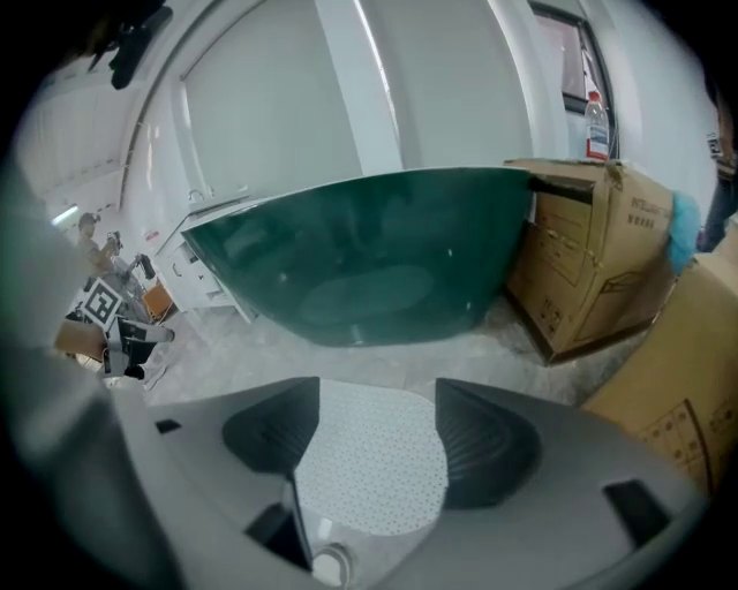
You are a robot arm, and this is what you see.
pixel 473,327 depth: 0.587 m.
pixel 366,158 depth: 0.774 m.
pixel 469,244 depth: 0.343 m.
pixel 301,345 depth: 0.745 m.
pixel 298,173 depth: 0.995 m.
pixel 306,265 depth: 0.407 m.
